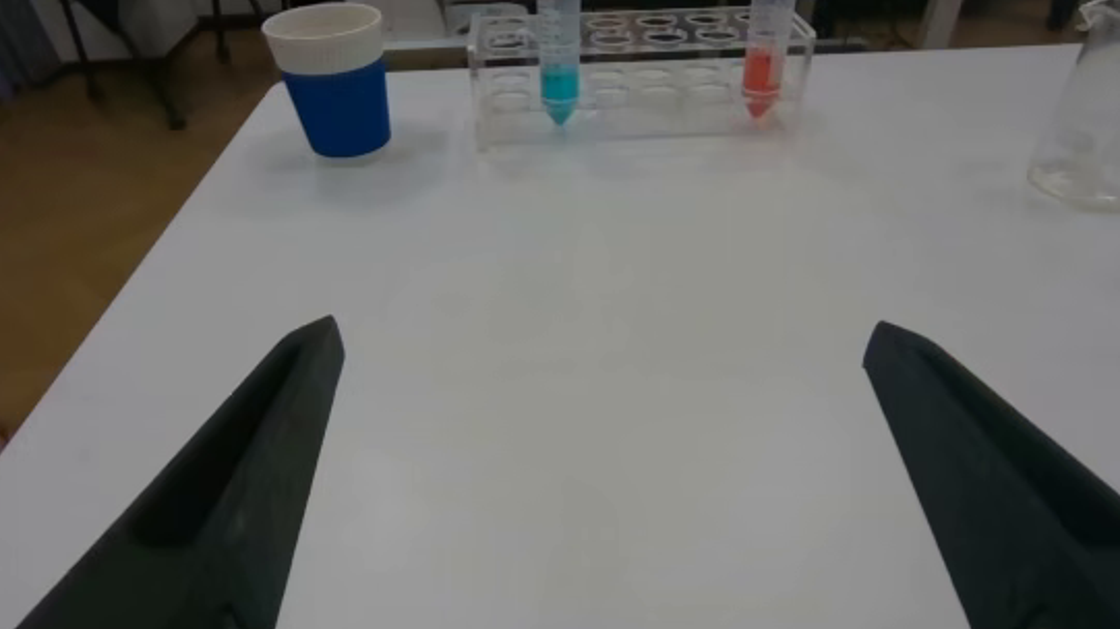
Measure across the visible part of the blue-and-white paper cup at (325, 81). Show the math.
Physical size: about 6.4 cm
Edges: (286, 84), (383, 77)
Size in pixels = sqrt((383 - 286)^2 + (84 - 77)^2) = 97 px
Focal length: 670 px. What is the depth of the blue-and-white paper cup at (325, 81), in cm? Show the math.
Distance = focal length * physical size / size in pixels = 670 * 6.4 / 97 = 44.2 cm
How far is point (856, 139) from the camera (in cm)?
49.4
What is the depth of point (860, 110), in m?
0.530
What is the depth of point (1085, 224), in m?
0.403
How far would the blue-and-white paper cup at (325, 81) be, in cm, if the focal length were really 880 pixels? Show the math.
Distance = focal length * physical size / size in pixels = 880 * 6.4 / 97 = 58.1 cm
